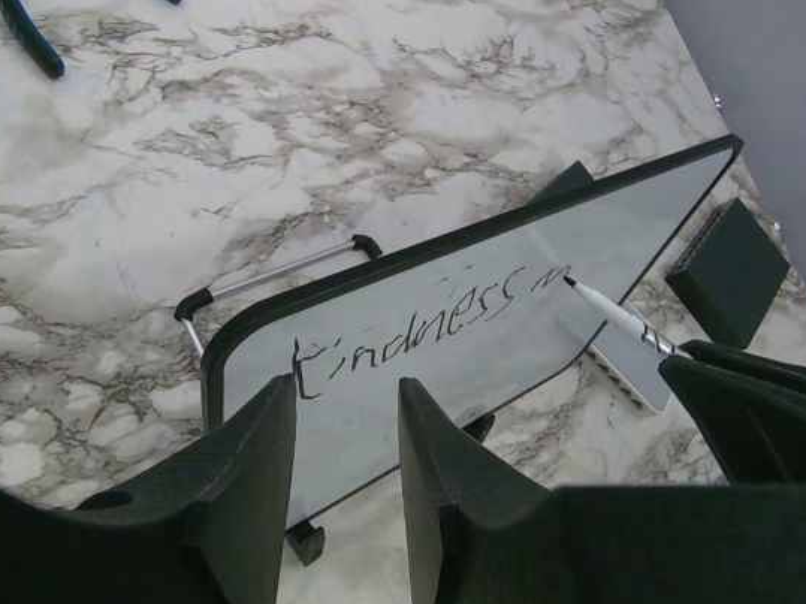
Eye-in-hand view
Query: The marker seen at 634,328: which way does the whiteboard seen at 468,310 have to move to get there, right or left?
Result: right
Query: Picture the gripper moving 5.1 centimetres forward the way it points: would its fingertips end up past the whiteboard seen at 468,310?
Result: no
